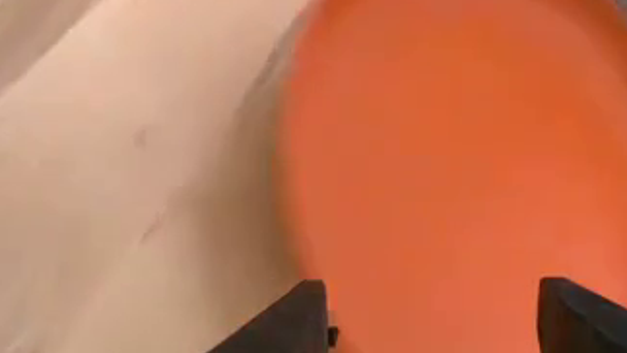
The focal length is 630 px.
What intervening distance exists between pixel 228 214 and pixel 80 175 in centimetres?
3.8

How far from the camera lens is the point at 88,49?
0.555 ft

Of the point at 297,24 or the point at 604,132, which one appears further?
the point at 604,132

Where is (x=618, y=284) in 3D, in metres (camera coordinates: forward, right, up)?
(0.230, 0.117, -0.041)

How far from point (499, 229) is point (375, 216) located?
0.054 metres

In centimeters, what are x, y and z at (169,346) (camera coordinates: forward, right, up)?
(14.9, -3.3, -4.0)

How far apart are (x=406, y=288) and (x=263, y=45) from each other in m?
0.087

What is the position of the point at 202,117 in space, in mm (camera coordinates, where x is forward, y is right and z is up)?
(179, -30, 16)

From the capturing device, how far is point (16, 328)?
0.134 metres

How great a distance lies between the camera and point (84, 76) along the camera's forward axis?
0.166 metres

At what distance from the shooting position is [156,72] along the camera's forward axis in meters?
0.177

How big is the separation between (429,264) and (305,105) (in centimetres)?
6.2

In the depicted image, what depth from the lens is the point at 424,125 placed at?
0.704 ft

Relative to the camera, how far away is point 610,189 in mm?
246

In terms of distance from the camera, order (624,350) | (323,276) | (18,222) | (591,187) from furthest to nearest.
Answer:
1. (591,187)
2. (323,276)
3. (18,222)
4. (624,350)

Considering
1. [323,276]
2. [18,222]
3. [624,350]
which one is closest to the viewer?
[624,350]

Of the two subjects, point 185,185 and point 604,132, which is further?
point 604,132

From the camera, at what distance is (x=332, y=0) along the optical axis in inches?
7.49

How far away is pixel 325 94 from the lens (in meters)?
0.190

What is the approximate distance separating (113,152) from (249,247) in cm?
4.2

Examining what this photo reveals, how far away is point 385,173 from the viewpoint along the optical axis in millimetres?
197

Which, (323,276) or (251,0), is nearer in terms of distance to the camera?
(323,276)

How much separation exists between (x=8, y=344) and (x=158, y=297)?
32 mm
